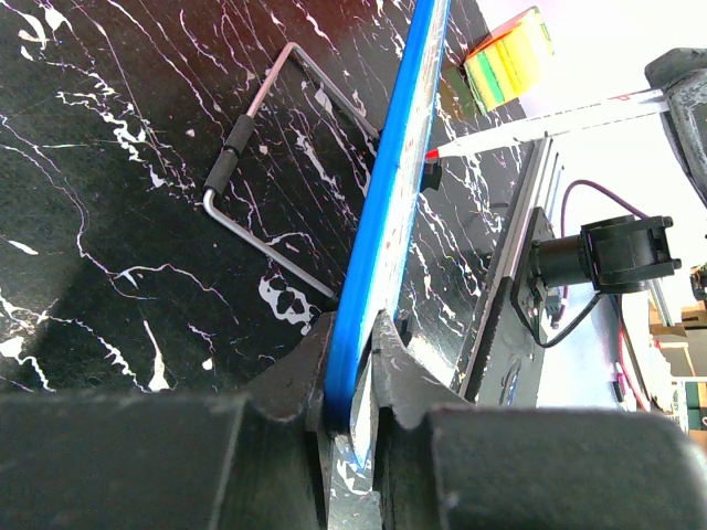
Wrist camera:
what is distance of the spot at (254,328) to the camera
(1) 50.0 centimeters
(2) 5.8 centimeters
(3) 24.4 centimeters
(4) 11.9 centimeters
3

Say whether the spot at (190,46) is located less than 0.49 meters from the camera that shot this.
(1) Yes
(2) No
1

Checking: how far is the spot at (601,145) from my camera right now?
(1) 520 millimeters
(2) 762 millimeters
2

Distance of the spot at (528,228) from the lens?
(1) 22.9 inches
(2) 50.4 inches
1

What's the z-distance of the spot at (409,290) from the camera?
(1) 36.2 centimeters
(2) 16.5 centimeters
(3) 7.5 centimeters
1

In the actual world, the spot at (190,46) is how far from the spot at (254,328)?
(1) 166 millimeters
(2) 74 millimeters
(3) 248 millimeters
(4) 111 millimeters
1

